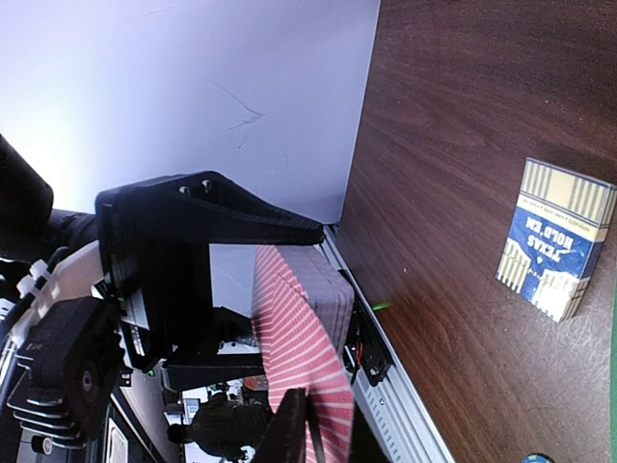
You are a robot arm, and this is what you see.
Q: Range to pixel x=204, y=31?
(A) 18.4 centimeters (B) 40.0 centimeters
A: (B) 40.0 centimeters
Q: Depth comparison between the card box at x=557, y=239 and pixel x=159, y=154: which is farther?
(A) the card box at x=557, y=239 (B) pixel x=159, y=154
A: (B) pixel x=159, y=154
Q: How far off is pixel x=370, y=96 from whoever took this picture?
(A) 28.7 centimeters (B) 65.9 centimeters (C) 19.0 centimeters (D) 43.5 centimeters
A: (D) 43.5 centimeters
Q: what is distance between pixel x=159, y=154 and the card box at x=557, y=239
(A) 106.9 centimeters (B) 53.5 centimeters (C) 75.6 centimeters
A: (B) 53.5 centimeters
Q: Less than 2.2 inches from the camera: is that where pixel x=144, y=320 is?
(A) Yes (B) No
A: (B) No
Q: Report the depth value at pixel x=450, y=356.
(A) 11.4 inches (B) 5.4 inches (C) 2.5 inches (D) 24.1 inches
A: (A) 11.4 inches
